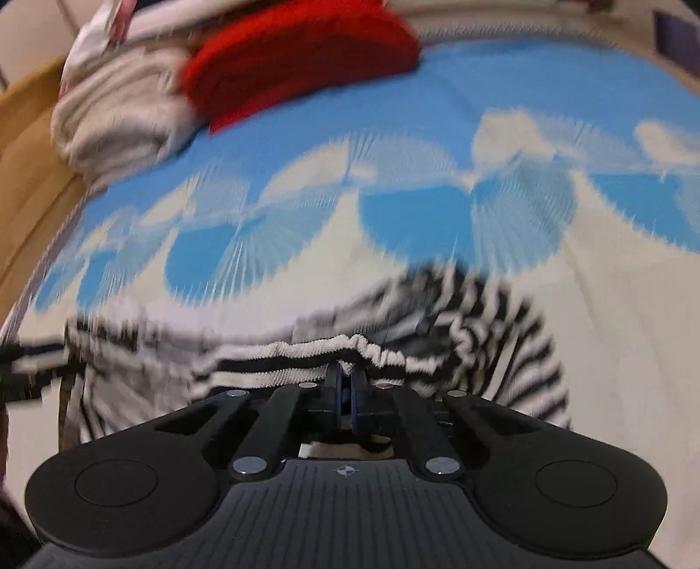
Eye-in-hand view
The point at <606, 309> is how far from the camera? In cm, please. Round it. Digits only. 21
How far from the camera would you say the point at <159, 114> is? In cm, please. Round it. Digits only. 66
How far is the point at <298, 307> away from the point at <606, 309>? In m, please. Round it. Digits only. 0.27
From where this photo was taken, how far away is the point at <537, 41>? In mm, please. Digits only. 664
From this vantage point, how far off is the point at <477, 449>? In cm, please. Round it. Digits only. 6
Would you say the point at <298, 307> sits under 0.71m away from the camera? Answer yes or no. yes
